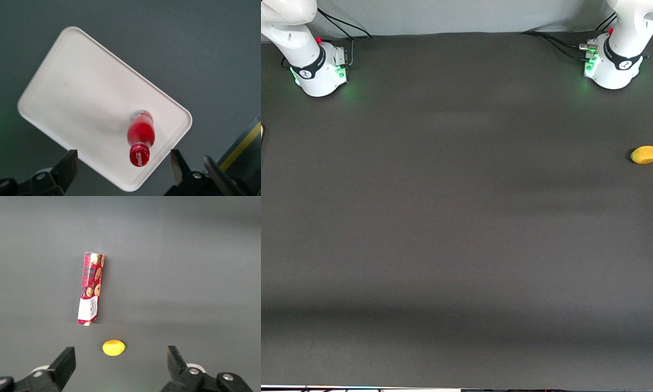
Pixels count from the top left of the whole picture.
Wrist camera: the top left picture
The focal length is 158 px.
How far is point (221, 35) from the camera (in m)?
0.353
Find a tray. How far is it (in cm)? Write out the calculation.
Pixel: (81, 102)
Edge pixels: (40, 65), (164, 158)
Apparent span = sqrt((164 - 40)^2 + (158 - 65)^2) = 155 px
True span: about 37.8 cm
Distance = focal length * true span / apparent span = 158 * 37.8 / 155 = 38.5 cm
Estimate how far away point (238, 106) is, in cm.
37.4
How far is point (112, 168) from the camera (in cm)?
40.3
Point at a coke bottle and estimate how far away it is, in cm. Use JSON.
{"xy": [140, 135], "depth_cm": 26.5}
